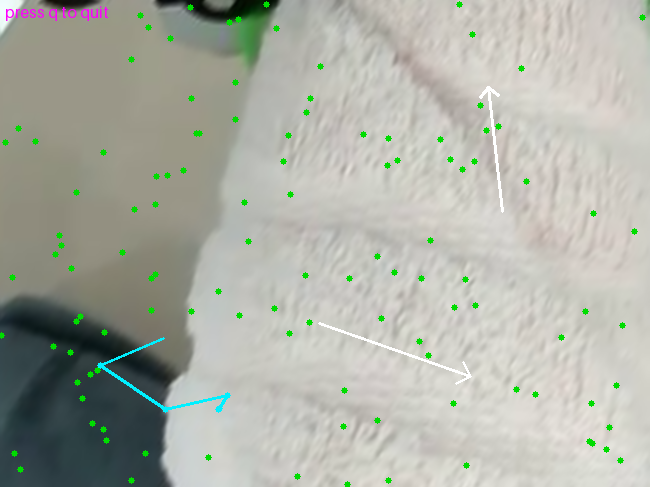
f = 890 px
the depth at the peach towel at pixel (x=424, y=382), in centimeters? 8.3
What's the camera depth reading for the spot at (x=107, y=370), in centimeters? 30.3
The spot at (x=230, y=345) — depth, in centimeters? 9.4
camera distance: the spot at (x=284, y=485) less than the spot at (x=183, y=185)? yep
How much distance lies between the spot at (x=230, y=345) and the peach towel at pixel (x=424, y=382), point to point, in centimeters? 2.2
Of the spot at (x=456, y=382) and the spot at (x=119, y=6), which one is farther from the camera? spot at (x=119, y=6)
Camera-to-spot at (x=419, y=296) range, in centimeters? 8.7
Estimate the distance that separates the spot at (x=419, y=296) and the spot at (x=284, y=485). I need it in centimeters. 2.3
